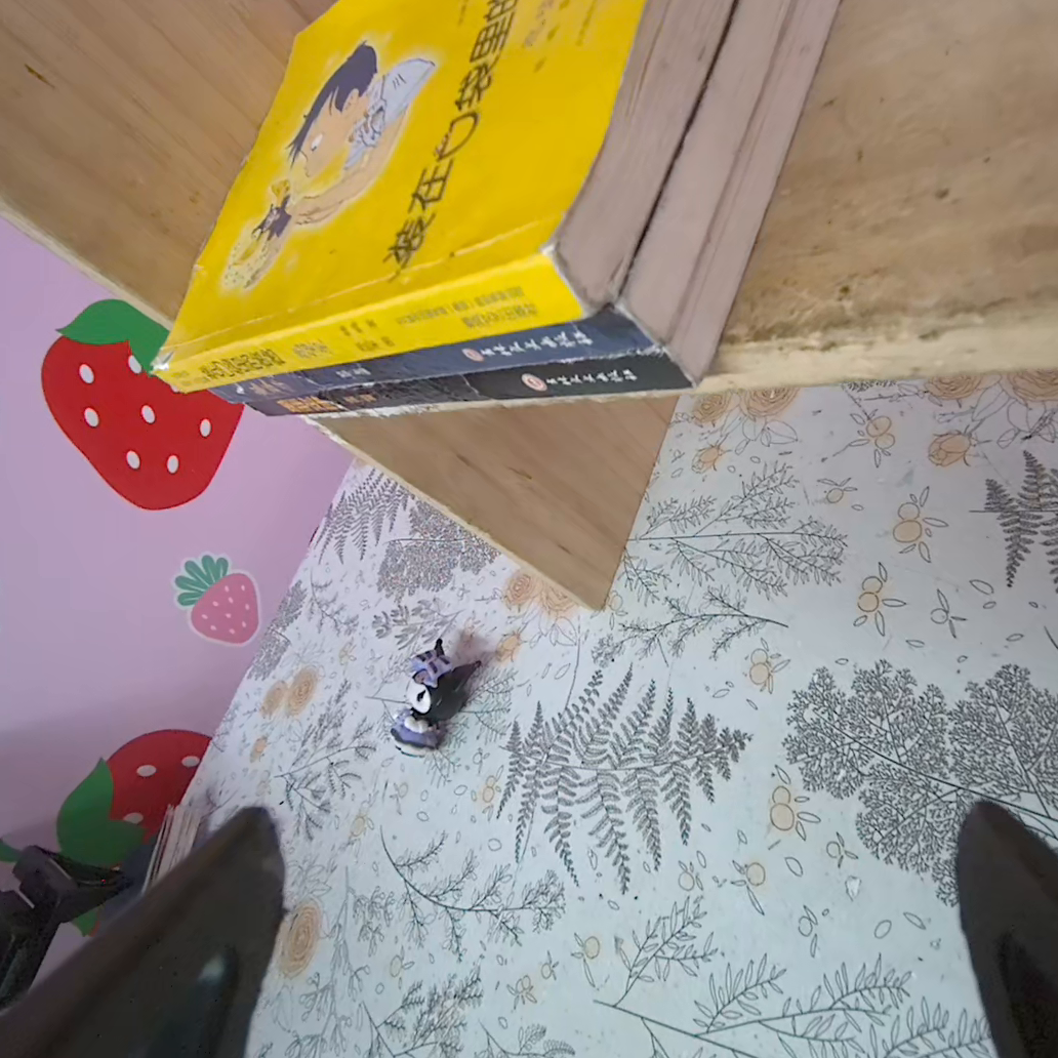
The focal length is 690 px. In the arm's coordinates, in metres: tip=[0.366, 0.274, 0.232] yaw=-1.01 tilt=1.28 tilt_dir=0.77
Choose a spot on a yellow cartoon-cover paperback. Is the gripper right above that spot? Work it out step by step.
Yellow cartoon-cover paperback: at (436, 125)
Spot straight below the gripper: (998, 1010)
Error right in the picture ≈ -0.014 m
Error up in the picture ≈ 0.139 m
Picture right, in the arm's axes = (cos(yaw), sin(yaw)) = (cos(-1.01), sin(-1.01)) = (0.532, -0.847)
Picture up, in the arm's axes = (-sin(yaw), cos(yaw)) = (0.847, 0.532)
Move = error right × picture right + error up × picture up = -0.014 × (0.532, -0.847) + 0.139 × (0.847, 0.532) = (0.110, 0.086) m
New position = tip + move = (0.366, 0.274) + (0.110, 0.086) = (0.476, 0.360) m
Length of the move = √(0.110² + 0.086²) = 0.140 m
Lined up (within 0.02 m)? 0.140 ≥ 0.02, so no
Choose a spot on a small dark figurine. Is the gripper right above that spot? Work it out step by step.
Small dark figurine: at (436, 693)
Spot straight below the gripper: (998, 1010)
Error right in the picture ≈ -0.265 m
Error up in the picture ≈ 0.163 m
Picture right, in the arm's axes = (cos(yaw), sin(yaw)) = (cos(-1.01), sin(-1.01)) = (0.532, -0.847)
Picture up, in the arm's axes = (-sin(yaw), cos(yaw)) = (0.847, 0.532)
Move = error right × picture right + error up × picture up = -0.265 × (0.532, -0.847) + 0.163 × (0.847, 0.532) = (-0.003, 0.311) m
New position = tip + move = (0.366, 0.274) + (-0.003, 0.311) = (0.363, 0.585) m
Length of the move = √((-0.003)² + 0.311²) = 0.311 m
Lined up (within 0.02 m)? 0.311 ≥ 0.02, so no
